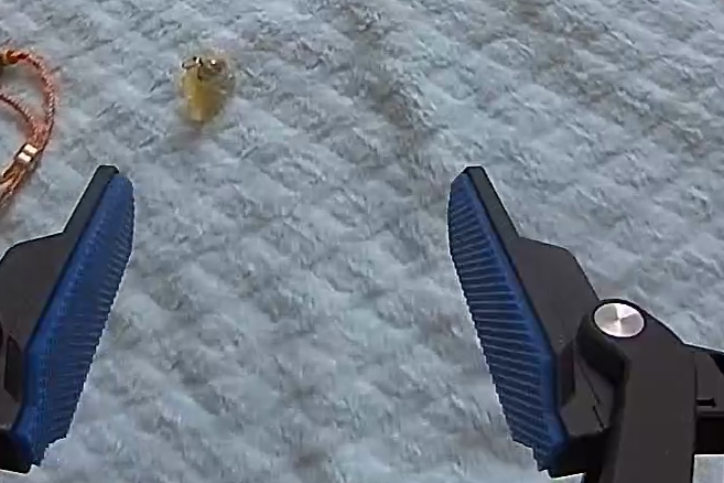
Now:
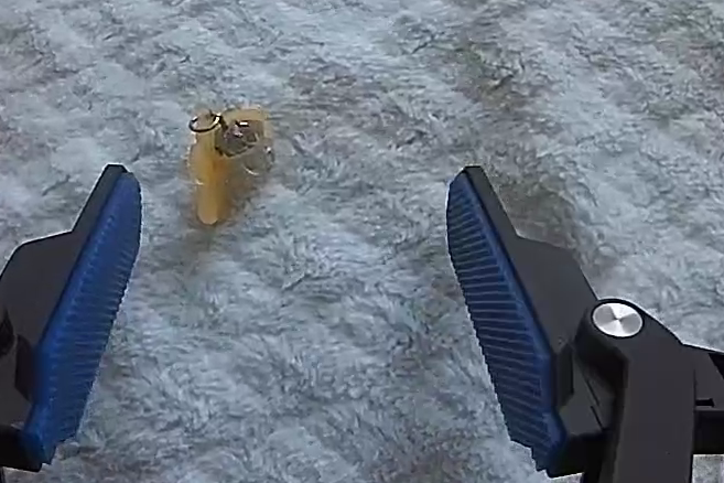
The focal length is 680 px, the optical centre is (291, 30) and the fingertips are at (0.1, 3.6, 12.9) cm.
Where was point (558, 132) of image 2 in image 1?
[400, 55]
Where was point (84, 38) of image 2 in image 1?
[115, 18]
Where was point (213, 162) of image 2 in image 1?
[197, 86]
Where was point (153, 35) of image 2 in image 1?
[158, 13]
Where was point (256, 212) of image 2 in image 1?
[226, 114]
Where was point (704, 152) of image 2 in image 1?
[507, 64]
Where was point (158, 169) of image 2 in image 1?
[167, 93]
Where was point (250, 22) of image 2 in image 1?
[217, 0]
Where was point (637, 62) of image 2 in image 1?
[462, 8]
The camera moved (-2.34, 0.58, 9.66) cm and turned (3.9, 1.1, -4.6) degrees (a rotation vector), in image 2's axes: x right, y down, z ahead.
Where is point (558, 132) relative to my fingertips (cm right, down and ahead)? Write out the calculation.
In image 1: (400, 55)
Lens distortion: too large to triangulate
Estimated depth ≈ 13.4 cm
Right of the camera ≈ 5.6 cm
Down from the camera ≈ 2.2 cm
From the fingertips = (right, down, depth) - fingertips = (5.6, 2.2, 13.4) - (0.1, 3.6, 12.9) = (5.5, -1.4, 0.5) cm
Between the fingers? no
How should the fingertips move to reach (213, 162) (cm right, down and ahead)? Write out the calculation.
In image 1: (197, 86)
Lens distortion: small
Without the rotation = (197, 86) rotated by (-3.9, -1.1, 4.6) degrees = (177, 125)
Disparity in y = 125 - 162 = -37 px
Pixels from centre = 125 - 30 = 95 px
Depth = (focal length × move down - pixels from centre × move ahead) / disparity = (680 × 0.58 - 95 × 9.66) / (-37) = (394.4 - 917.7) / (-37) = -523.3 / (-37) = 14.1 cm
Right of the camera = (x - centre x) × depth / focal length = (213 - 291) × 14.1 / 680 = -1.6 cm
Down from the camera = (y - centre y) × depth / focal length = (162 - 30) × 14.1 / 680 = 2.7 cm
From the fingertips = (right, down, depth) - fingertips = (-1.6, 2.7, 14.1) - (0.1, 3.6, 12.9) = (-1.7, -0.9, 1.2) cm
Between the fingers? maybe
